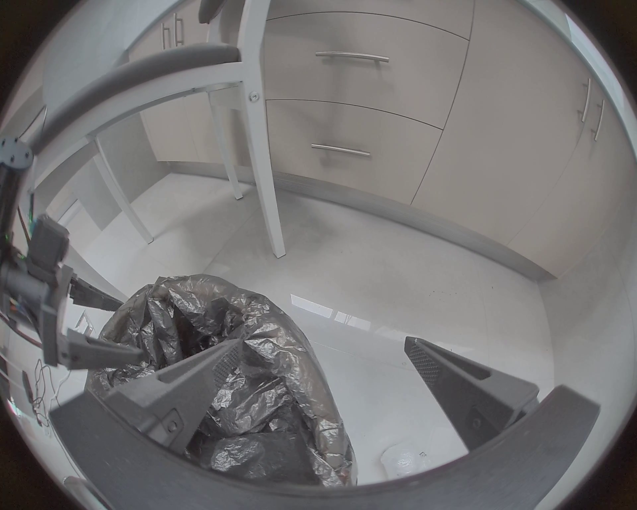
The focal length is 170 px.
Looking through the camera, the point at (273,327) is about 106 mm away.
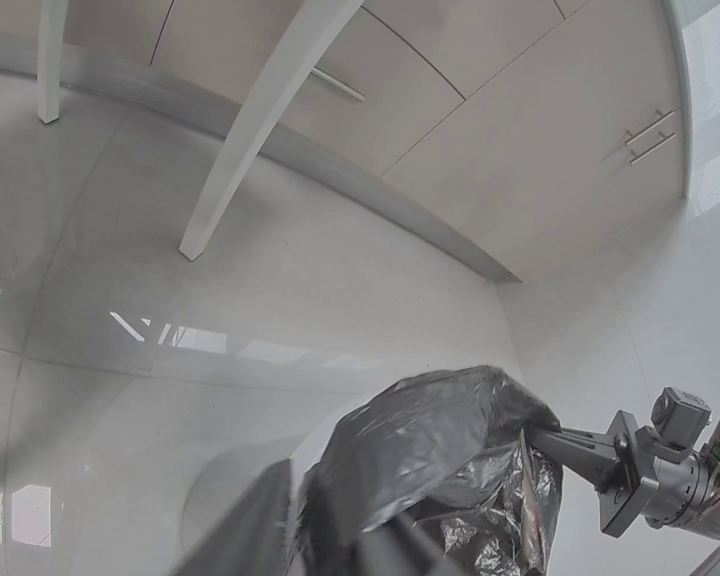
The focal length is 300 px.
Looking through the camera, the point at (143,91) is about 386 mm away.
